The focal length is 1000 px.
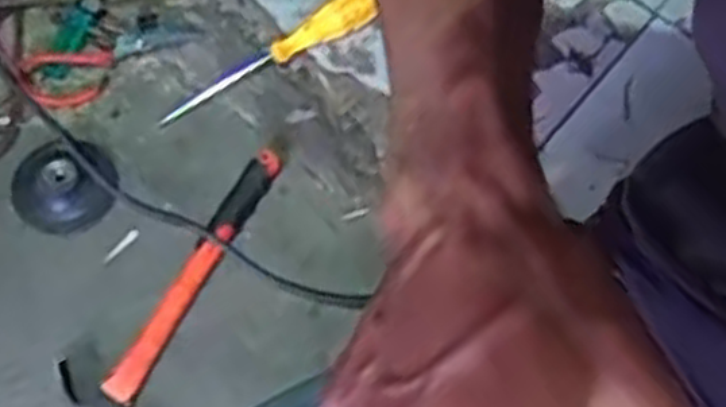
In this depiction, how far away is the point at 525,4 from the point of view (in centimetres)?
40.6

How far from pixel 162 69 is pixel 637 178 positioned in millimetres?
482

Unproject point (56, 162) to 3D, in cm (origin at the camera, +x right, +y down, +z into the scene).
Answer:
(-24.8, -3.3, 80.0)

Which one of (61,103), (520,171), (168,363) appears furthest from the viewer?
(61,103)

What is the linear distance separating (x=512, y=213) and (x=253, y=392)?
0.488 meters

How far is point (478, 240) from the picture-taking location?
0.309 m

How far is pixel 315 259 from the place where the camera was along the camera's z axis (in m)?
0.798

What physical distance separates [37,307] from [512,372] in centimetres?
57.5

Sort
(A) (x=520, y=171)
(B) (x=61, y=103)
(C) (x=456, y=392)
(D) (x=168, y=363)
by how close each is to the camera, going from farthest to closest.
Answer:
(B) (x=61, y=103)
(D) (x=168, y=363)
(A) (x=520, y=171)
(C) (x=456, y=392)

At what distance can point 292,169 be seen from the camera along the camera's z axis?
32.68 inches

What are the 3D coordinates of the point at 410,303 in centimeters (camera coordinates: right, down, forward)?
(1.5, 3.1, 31.4)

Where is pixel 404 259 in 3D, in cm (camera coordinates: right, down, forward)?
(1.3, 1.8, 32.6)

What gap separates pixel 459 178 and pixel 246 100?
0.553 meters

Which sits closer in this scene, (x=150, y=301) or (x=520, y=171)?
(x=520, y=171)

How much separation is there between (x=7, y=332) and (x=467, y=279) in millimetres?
561

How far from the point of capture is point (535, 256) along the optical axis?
0.306 meters

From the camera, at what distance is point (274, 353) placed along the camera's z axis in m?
0.773

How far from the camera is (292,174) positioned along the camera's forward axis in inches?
32.58

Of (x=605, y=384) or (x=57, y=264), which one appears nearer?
(x=605, y=384)

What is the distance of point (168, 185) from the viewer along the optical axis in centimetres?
81.8

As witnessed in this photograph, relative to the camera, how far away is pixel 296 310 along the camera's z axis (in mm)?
783

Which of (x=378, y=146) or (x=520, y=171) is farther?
(x=378, y=146)

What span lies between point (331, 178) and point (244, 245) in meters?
0.091
